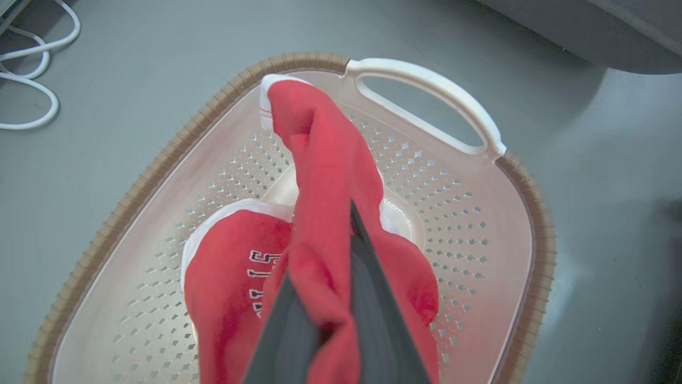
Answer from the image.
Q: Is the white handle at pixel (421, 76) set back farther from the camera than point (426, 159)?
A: no
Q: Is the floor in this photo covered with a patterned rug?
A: No, the visible floor is a plain, smooth grey surface.
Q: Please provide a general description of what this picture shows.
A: The picture shows a dark gripper holding red fabric with white trim and dark lettering over a pale perforated basket on a grey floor, with a white cable lying nearby.
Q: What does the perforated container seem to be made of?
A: It seems to be made of moulded plastic.
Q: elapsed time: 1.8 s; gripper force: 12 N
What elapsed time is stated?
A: The stated elapsed time is 1.8 s.
